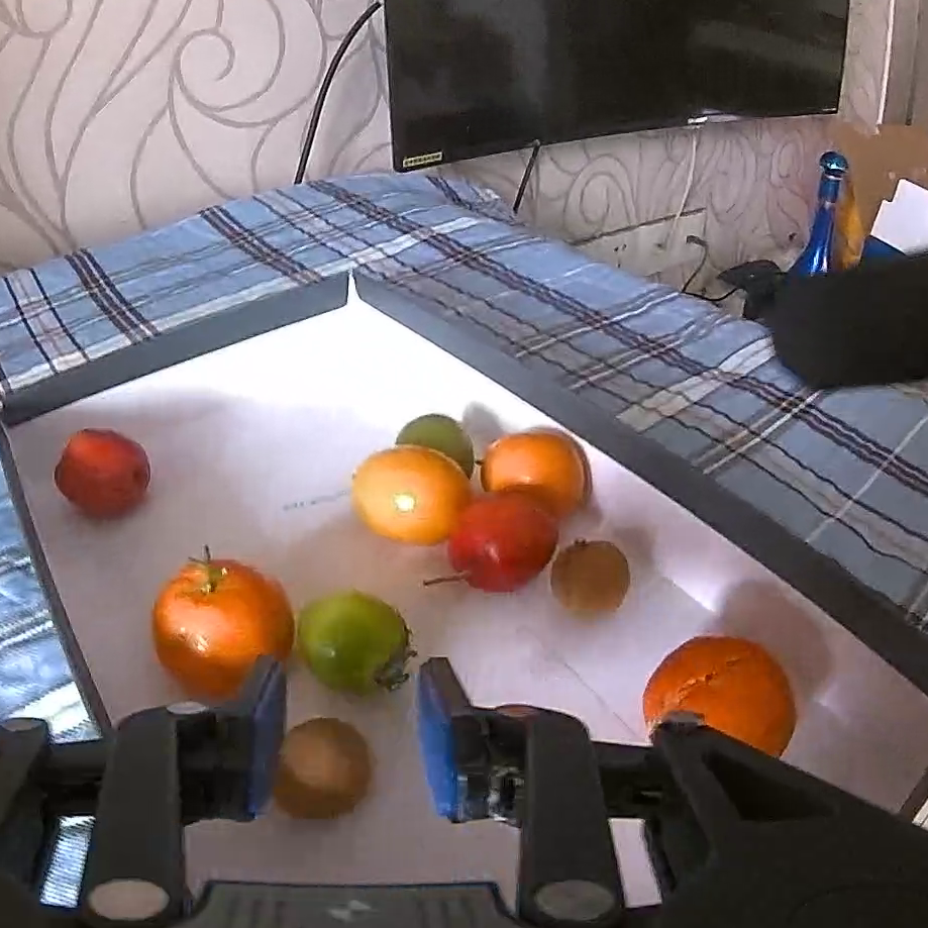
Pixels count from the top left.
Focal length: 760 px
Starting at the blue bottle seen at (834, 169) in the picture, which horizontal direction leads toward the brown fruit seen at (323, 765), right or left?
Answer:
Left.
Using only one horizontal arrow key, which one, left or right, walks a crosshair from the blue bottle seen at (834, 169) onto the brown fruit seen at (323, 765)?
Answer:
Left.
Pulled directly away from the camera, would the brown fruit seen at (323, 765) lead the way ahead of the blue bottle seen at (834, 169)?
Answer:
No.
